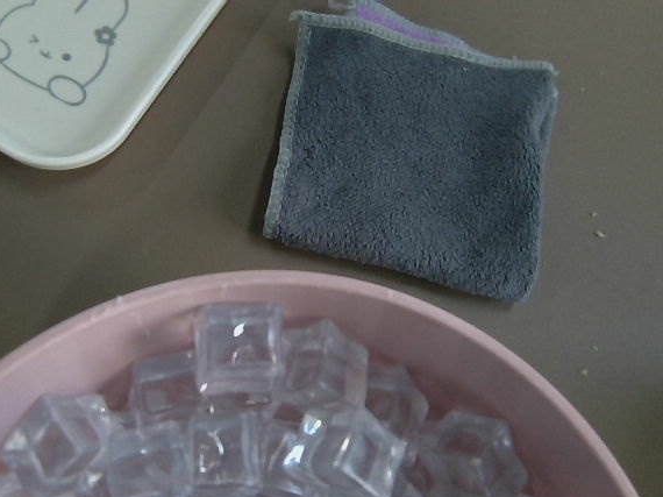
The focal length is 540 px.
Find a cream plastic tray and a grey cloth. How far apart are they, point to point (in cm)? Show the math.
Cream plastic tray: pixel (51, 80), depth ≈ 24.7 cm
Grey cloth: pixel (415, 140), depth ≈ 25.1 cm
Difference in the image plane ≈ 17.0 cm
Depth difference = 25.1 - 24.7 = 0.4 cm
Total distance = √(difference in the image plane² + depth difference²) = √(17.0² + 0.4²) = 17.0 cm
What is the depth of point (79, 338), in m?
0.130
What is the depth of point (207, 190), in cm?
24.4
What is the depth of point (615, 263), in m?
0.257
